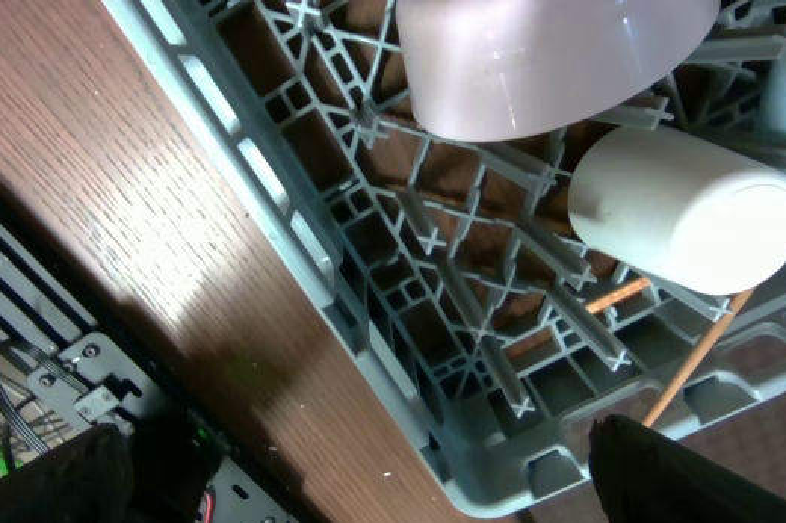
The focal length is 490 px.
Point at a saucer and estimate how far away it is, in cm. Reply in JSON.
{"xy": [547, 61], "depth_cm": 15.5}
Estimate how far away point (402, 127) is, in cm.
26.8
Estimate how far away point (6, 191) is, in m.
0.293
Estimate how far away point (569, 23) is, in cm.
14.9
